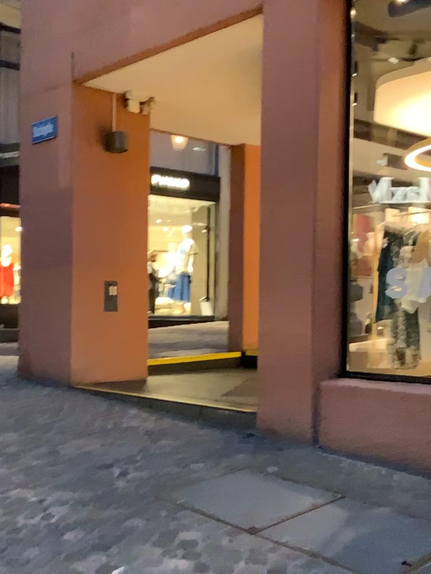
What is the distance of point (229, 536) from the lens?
3.28 meters

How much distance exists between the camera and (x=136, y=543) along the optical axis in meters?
3.20

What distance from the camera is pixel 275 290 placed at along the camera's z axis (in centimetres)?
495

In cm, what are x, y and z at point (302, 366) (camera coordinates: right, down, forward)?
(58, 53, 485)

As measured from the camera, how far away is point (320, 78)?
4872 mm

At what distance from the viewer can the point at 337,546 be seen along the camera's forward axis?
3.14m

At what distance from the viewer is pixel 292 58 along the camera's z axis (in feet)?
16.5

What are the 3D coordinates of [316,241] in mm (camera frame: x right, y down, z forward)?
(660, -295, 4830)

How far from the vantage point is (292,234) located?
4898 millimetres

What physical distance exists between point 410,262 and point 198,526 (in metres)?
2.40

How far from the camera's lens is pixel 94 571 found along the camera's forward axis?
9.57 ft

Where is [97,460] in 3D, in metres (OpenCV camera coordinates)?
(-0.72, 1.06, 4.45)

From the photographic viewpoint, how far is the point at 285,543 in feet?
10.5

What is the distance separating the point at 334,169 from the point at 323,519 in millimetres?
2343
